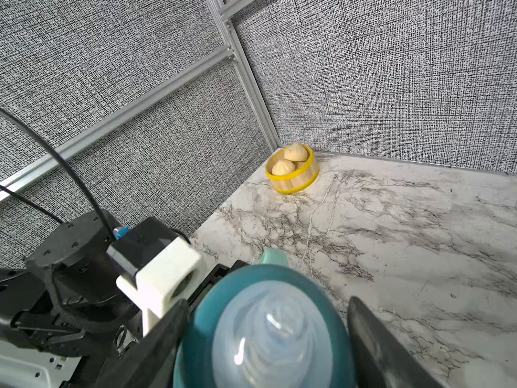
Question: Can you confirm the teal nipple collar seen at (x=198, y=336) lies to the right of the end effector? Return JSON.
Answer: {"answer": false}

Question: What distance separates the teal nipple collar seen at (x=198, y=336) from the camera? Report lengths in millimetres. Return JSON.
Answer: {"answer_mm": 76}

